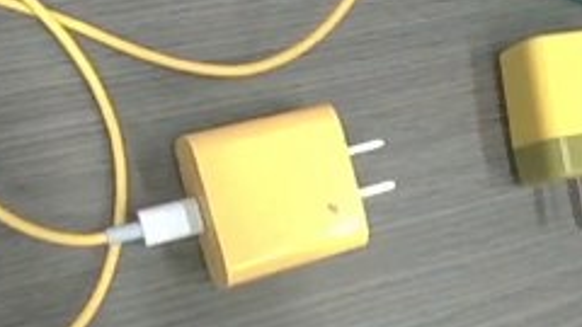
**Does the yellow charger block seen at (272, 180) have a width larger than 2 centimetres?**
Yes

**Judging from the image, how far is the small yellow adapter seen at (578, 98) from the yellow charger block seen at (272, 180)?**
Roughly 9.9 centimetres

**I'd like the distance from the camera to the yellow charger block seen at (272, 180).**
Roughly 25.5 centimetres

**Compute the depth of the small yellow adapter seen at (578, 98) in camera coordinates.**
Roughly 29.0 centimetres

